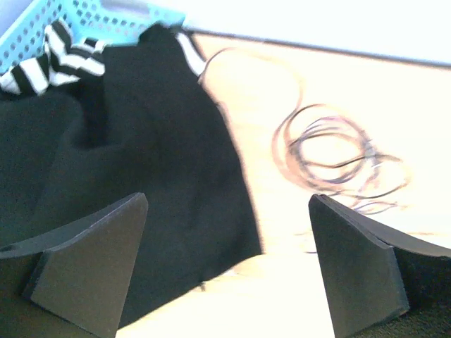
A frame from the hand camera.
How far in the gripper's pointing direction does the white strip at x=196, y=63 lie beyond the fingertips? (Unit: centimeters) 29.2 cm
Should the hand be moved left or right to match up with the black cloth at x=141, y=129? Left
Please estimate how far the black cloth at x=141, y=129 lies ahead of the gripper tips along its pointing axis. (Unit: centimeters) 12.6 cm
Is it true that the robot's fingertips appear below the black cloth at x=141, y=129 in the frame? Yes
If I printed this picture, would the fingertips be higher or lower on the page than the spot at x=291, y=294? Higher
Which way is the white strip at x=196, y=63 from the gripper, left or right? Left
